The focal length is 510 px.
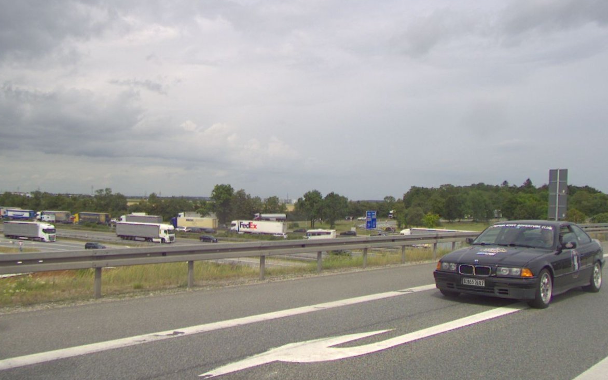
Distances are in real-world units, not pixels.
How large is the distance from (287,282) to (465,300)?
3225mm

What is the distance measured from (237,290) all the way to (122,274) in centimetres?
412

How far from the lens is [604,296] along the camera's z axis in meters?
9.75

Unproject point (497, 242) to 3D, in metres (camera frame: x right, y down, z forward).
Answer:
(3.38, 0.91, 9.80)

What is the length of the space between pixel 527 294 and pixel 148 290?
6240mm

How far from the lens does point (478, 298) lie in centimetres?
918

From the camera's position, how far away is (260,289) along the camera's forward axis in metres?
9.23

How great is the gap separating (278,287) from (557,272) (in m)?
4.57

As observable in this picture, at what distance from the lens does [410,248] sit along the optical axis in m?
17.9

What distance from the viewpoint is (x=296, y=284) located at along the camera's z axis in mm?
10140

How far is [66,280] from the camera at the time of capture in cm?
1098

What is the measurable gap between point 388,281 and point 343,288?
160 cm

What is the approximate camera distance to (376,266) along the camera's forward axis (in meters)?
14.2

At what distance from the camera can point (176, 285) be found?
985cm

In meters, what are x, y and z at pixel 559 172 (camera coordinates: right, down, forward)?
(13.24, -0.87, 29.80)

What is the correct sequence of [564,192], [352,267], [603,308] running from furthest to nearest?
[564,192], [352,267], [603,308]

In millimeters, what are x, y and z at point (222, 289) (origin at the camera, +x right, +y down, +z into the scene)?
(-1491, 1732, 9186)

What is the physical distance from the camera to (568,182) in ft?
96.8

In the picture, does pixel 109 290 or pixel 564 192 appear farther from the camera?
pixel 564 192

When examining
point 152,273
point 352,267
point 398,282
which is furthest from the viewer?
point 352,267

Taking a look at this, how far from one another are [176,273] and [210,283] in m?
2.64

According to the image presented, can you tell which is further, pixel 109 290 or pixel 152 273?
pixel 152 273

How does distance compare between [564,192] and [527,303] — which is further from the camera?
[564,192]
